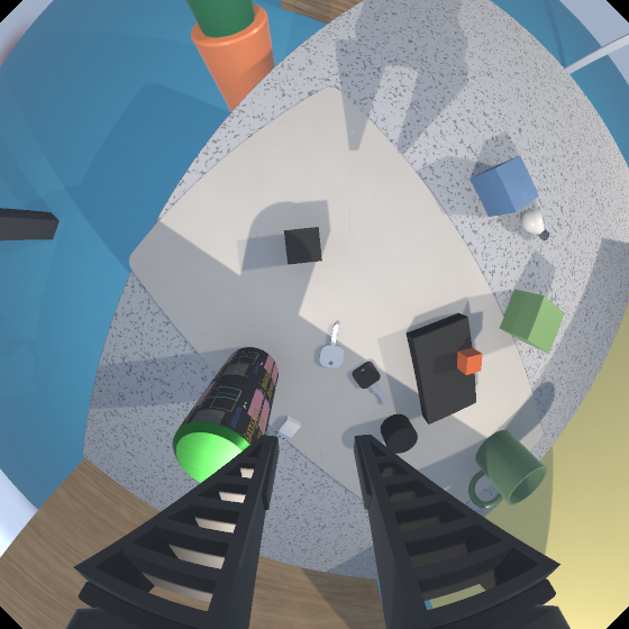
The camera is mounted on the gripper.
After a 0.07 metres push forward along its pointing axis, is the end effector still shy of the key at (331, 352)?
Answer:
yep
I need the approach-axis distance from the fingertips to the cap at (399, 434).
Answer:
0.137 metres
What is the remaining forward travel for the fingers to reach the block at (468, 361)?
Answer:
0.127 metres
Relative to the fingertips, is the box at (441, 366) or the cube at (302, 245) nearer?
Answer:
the cube
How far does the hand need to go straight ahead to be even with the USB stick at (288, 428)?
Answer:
0.153 metres
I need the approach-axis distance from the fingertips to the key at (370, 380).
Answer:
0.160 metres
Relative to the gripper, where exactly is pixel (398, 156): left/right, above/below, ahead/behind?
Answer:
right: 0.080 metres, then up: 0.175 metres, then forward: 0.161 metres
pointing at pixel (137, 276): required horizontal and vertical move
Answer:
left: 0.184 metres, then up: 0.061 metres
